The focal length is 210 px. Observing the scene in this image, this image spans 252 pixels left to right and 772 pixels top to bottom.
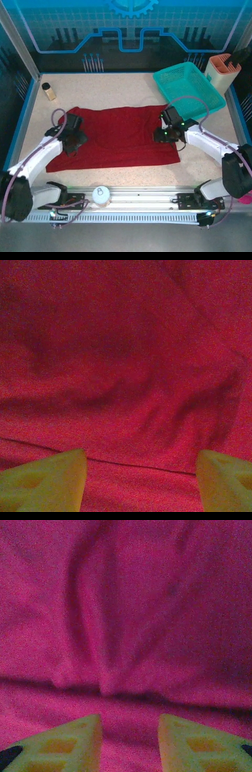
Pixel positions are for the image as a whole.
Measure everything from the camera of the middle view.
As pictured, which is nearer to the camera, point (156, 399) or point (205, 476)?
point (205, 476)

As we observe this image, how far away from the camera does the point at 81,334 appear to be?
0.141 m

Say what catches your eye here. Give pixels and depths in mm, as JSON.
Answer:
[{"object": "t-shirt", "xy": [127, 365], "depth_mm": 150}]

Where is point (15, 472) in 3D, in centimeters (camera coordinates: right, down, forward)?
(-3.8, 3.0, 7.1)

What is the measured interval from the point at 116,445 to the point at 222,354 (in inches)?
4.24

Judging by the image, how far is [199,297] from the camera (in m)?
0.146

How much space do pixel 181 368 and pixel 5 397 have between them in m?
0.126

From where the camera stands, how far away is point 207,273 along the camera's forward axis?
14.4cm

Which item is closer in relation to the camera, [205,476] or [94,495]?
[205,476]

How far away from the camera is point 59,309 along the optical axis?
13.6cm

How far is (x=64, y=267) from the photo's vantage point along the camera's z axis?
133mm

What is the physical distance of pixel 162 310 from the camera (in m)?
0.144

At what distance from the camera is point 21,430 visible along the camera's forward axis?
142mm

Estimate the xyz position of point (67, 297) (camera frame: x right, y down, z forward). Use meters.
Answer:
(-0.038, -0.058, 0.135)

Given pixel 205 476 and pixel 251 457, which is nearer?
pixel 205 476

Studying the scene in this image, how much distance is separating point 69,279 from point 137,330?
5.5 cm

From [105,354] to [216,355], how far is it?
0.281 feet

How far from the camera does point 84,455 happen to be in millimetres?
93
